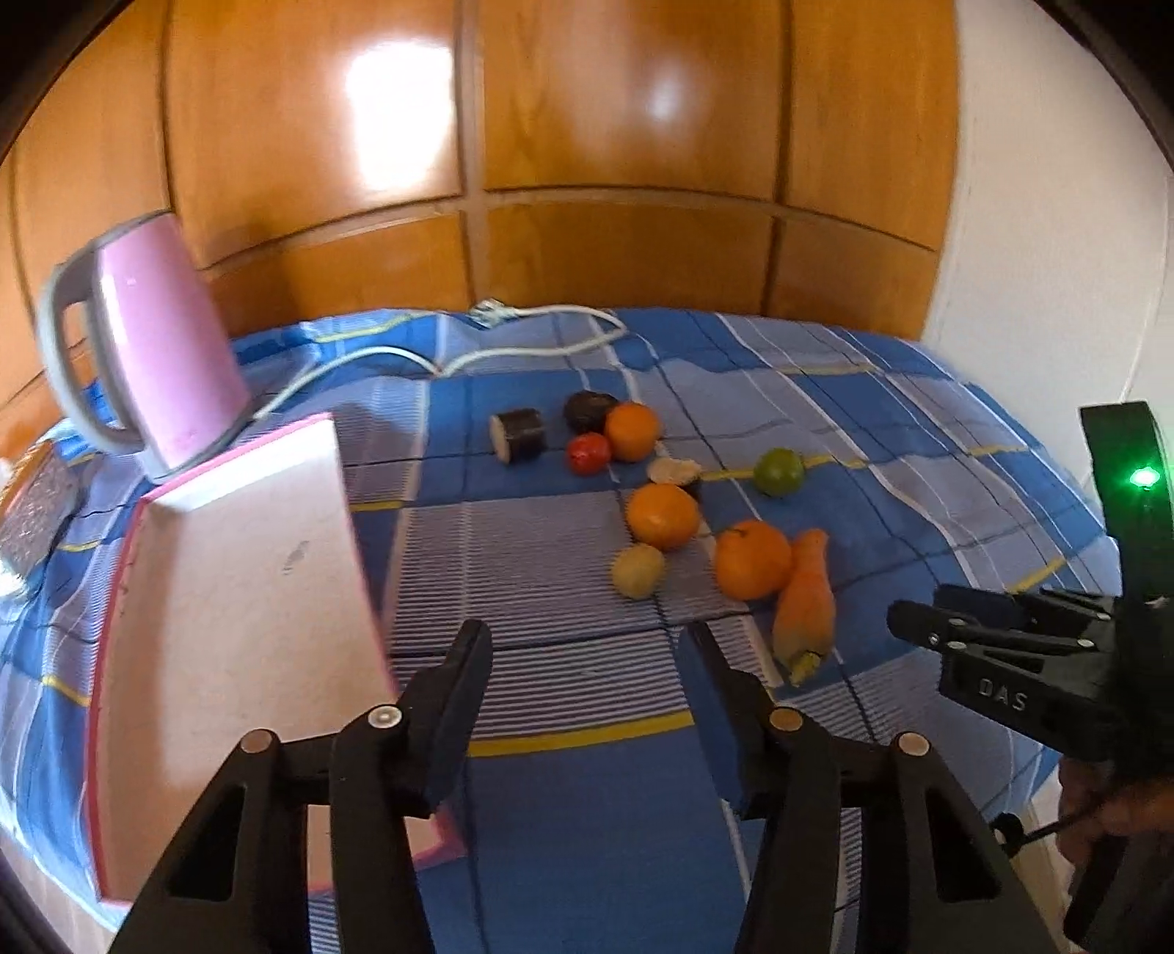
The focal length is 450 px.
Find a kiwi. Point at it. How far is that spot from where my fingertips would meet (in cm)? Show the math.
Where the fingertips would meet: pixel (581, 628), depth ≈ 13.1 cm
Kiwi: pixel (637, 571), depth ≈ 20.5 cm
Ahead = object depth - fingertip depth = 20.5 - 13.1 = 7.4 cm
Right of the fingertips ≈ 2.5 cm
Down from the fingertips ≈ -0.7 cm
Total distance = √(ahead² + right² + down²) = √(7.4² + 2.5² + (-0.7)²) = 7.8 cm
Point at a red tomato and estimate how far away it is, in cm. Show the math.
Position in the image: (589, 453)
Edges: (566, 462), (609, 447)
Span in the image = √((609 - 566)² + (462 - 447)²) = 46 px
Real span ≈ 2.8 cm
Depth = focal length · real span / span in the image = 450 · 2.8 / 46 = 27.4 cm
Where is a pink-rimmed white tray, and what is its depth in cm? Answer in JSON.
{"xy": [243, 588], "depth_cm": 20.2}
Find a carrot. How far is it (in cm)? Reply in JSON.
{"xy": [804, 602], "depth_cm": 18.1}
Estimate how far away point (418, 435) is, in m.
0.314
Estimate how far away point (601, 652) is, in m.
0.189
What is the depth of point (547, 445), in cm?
30.6
